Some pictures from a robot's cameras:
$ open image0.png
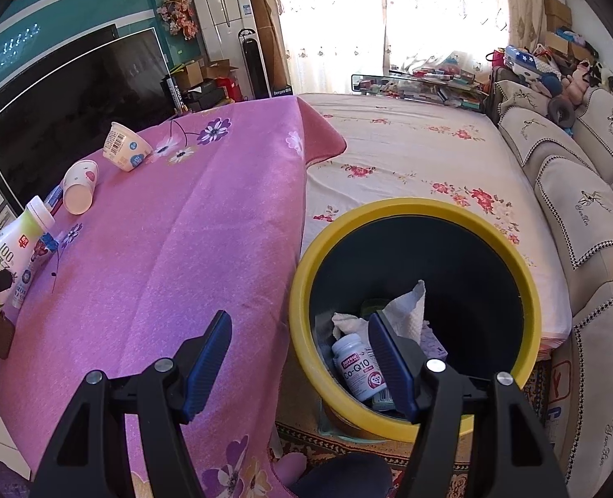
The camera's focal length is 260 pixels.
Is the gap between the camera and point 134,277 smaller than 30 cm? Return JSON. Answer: {"estimate": true}
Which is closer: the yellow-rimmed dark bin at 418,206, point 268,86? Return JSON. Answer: {"estimate": "yellow-rimmed dark bin at 418,206"}
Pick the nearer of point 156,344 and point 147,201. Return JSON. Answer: {"estimate": "point 156,344"}
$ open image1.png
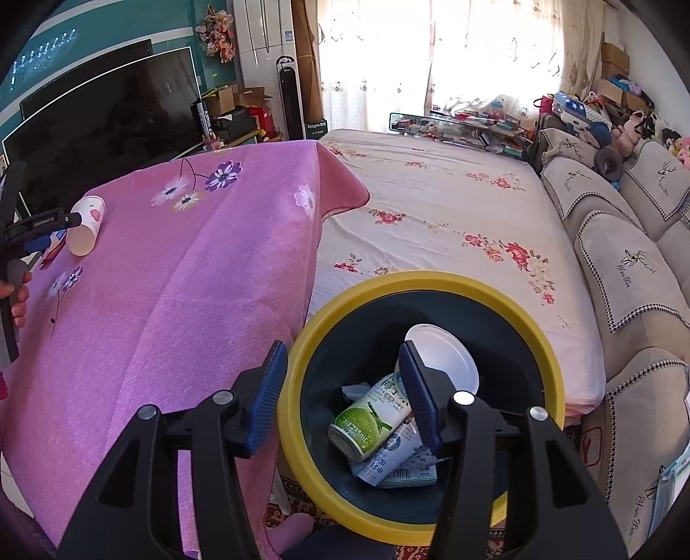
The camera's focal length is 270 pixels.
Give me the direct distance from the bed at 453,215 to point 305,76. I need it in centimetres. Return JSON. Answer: {"estimate_cm": 203.0}
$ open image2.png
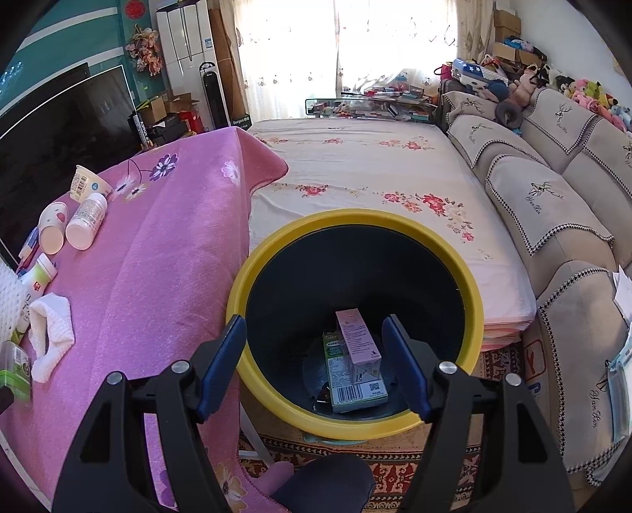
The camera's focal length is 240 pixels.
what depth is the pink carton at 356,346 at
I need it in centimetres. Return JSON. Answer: {"estimate_cm": 30.6}
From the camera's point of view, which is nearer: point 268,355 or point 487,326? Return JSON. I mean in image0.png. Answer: {"estimate": "point 268,355"}
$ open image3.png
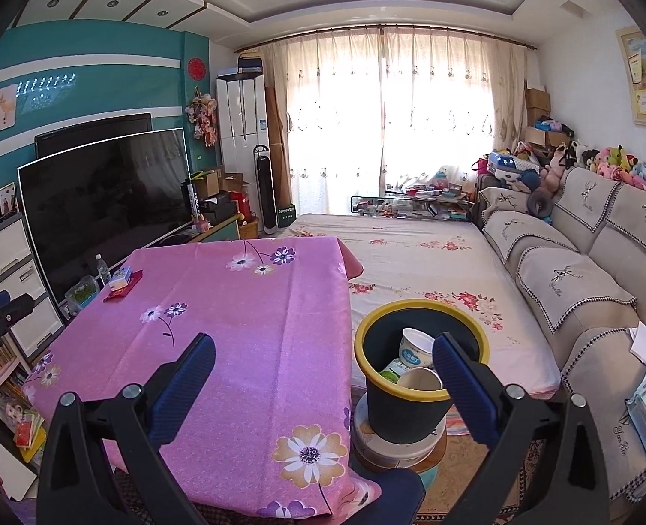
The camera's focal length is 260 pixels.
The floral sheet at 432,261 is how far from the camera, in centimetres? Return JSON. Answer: {"estimate_cm": 165.9}
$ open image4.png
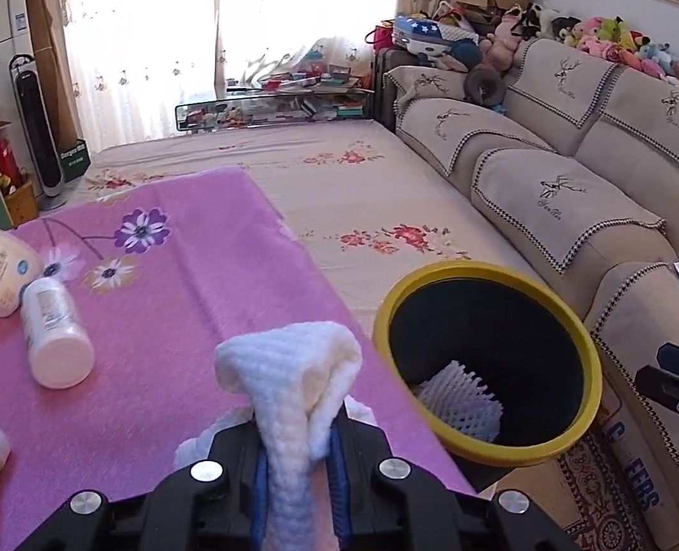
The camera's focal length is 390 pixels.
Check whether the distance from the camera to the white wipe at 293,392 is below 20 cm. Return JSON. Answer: {"estimate": true}
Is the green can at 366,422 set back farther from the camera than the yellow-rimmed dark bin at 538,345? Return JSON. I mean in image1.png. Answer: {"estimate": true}
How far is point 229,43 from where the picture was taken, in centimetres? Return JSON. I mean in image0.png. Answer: {"estimate_cm": 168.6}
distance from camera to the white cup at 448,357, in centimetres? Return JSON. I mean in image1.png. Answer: {"estimate_cm": 23.8}
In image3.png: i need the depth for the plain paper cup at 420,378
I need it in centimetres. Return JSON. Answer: {"estimate_cm": 37.5}
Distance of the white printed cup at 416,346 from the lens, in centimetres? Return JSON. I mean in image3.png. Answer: {"estimate_cm": 43.0}
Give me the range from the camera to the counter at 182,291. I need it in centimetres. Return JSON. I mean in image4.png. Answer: {"estimate_cm": 29.2}
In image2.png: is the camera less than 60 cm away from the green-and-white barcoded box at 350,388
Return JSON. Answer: {"estimate": true}
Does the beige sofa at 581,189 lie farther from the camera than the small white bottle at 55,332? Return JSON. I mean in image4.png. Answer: {"estimate": true}
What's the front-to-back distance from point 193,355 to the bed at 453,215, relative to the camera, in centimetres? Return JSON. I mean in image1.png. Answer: {"estimate_cm": 97.1}
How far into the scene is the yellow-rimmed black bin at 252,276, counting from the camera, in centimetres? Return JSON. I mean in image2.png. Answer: {"estimate_cm": 23.2}
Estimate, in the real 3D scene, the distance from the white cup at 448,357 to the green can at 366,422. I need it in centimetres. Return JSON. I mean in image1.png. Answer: {"estimate_cm": 10.1}
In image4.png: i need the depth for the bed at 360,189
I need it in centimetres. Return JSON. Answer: {"estimate_cm": 160.8}
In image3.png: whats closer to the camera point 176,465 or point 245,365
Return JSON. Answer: {"estimate": "point 176,465"}
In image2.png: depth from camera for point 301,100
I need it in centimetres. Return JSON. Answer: {"estimate_cm": 225.4}
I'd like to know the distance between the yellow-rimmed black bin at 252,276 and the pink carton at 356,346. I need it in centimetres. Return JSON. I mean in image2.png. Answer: {"estimate_cm": 17.0}
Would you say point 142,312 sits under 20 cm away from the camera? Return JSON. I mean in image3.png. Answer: {"estimate": false}
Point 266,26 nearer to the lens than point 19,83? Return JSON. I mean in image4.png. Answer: {"estimate": false}
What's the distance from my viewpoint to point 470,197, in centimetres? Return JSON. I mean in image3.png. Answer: {"estimate_cm": 241.2}
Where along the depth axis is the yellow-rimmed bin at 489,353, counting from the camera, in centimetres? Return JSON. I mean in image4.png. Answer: {"estimate_cm": 45.1}
